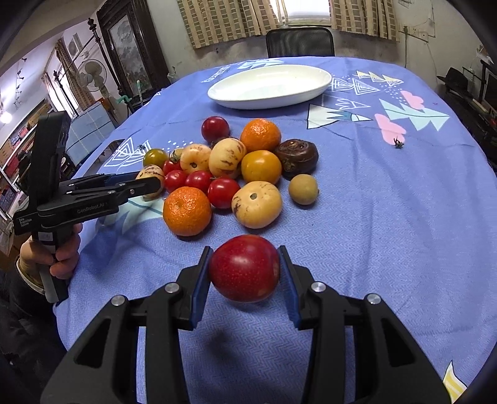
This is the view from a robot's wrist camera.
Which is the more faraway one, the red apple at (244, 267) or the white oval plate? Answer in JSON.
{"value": "white oval plate"}
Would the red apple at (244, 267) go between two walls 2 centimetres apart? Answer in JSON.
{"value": false}
